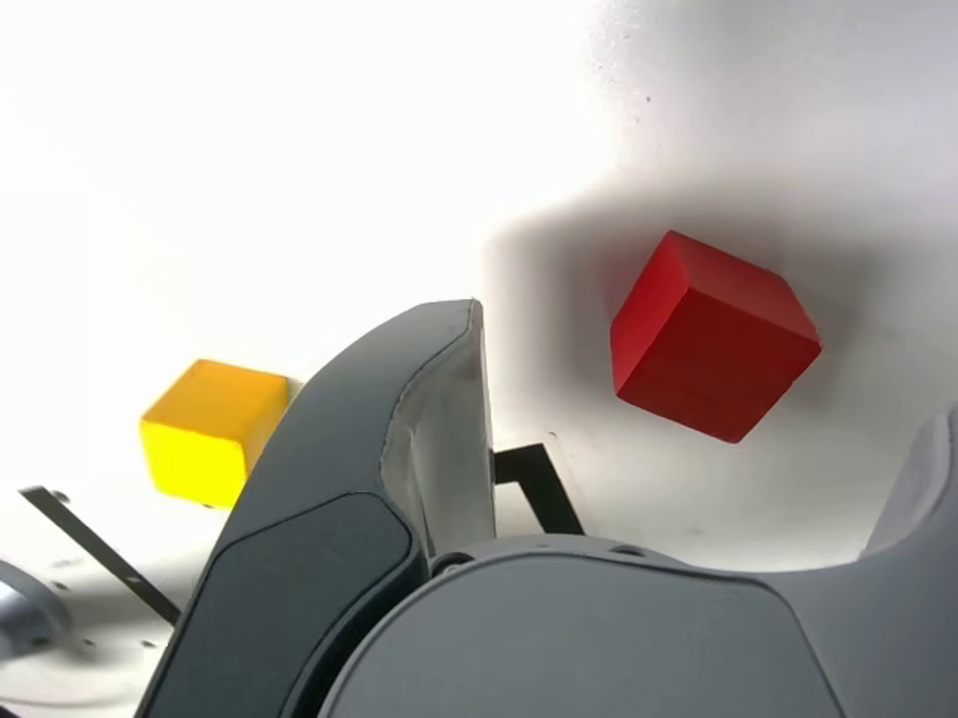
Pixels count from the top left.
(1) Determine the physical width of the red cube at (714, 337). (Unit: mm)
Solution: 56 mm
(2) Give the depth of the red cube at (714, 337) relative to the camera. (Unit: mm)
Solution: 152 mm
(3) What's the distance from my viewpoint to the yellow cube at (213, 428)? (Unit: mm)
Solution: 210 mm
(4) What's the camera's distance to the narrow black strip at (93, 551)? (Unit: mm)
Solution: 341 mm
